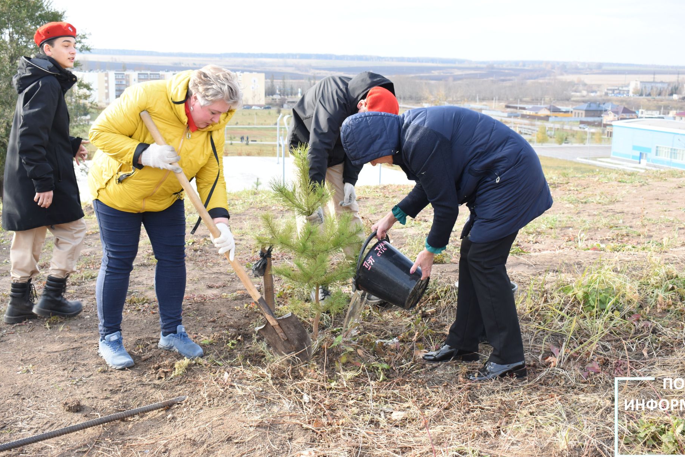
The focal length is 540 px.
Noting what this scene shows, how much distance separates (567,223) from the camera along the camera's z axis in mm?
5799

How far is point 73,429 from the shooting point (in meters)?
2.34

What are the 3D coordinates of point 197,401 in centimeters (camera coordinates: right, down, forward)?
(-71, 85, 266)

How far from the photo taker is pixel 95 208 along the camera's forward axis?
9.08ft

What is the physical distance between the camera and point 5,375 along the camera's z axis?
285 centimetres

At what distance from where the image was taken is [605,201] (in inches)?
270

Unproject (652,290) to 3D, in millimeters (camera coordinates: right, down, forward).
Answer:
(2000, 398, 3487)

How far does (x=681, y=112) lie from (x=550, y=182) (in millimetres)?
84351

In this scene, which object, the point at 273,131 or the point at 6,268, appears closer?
the point at 6,268

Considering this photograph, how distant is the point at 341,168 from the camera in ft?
12.2

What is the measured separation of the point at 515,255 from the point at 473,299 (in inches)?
67.9

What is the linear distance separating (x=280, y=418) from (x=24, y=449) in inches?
42.9

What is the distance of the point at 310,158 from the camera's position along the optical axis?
3.18 metres

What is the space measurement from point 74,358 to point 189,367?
68cm

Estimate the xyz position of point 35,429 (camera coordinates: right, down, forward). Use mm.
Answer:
(-1385, 905, 2449)

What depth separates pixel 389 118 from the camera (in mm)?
2402

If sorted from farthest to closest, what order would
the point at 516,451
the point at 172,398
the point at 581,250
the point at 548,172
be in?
the point at 548,172 → the point at 581,250 → the point at 172,398 → the point at 516,451

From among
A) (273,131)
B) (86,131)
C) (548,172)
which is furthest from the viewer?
(273,131)

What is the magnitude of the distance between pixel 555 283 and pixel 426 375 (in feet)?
4.28

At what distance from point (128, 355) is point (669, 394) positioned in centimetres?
277

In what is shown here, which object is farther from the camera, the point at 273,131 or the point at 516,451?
the point at 273,131

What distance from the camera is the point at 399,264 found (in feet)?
9.43

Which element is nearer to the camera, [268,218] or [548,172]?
[268,218]
